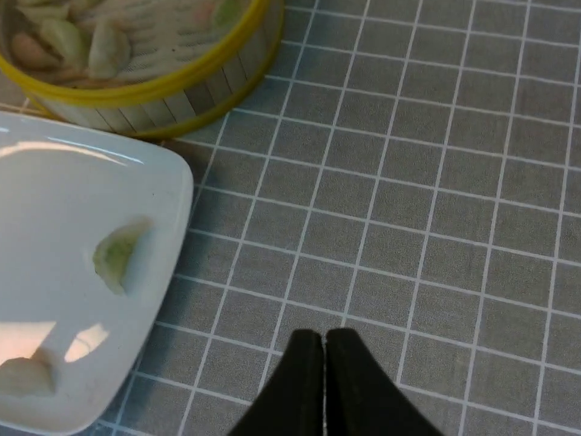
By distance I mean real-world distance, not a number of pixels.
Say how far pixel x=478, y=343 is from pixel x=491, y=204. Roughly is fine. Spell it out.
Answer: eleven centimetres
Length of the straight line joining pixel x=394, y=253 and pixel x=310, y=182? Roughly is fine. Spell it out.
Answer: nine centimetres
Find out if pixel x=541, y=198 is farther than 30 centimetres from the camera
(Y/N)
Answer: Y
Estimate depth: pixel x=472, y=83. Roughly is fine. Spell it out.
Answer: forty-eight centimetres
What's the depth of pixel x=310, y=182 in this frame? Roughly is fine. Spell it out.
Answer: forty-six centimetres
